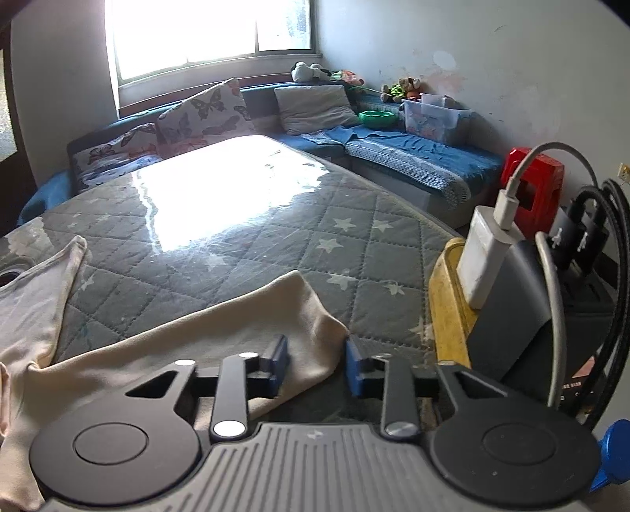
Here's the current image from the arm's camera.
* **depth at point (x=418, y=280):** 8.6 inches
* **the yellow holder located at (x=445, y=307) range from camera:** 6.4 inches
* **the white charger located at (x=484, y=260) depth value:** 5.0 inches
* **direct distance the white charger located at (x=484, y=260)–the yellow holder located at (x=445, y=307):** 1.8 inches
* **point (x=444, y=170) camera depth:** 49.4 inches
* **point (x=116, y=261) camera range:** 10.1 inches
